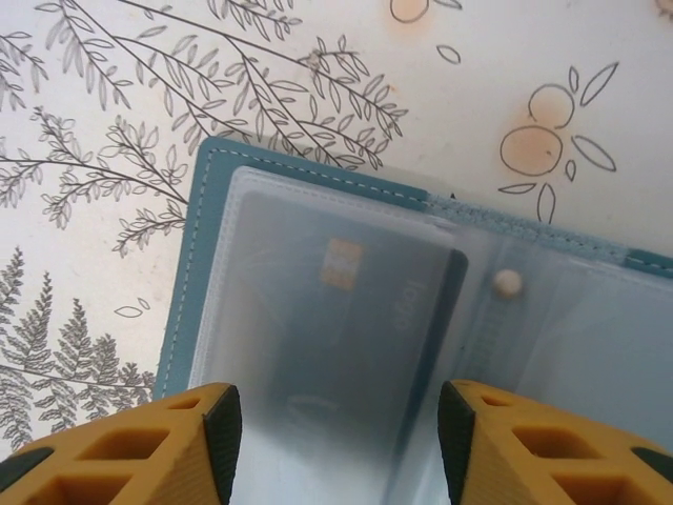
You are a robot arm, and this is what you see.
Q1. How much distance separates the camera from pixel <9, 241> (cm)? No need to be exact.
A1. 13 centimetres.

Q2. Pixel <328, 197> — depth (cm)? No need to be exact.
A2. 10 centimetres.

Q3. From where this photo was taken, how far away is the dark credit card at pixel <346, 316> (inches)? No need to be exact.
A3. 4 inches.

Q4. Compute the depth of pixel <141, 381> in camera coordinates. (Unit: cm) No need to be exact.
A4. 13 centimetres.

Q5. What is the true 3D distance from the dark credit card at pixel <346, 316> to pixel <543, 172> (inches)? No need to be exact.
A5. 2 inches.

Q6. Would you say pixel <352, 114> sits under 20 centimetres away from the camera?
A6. Yes.

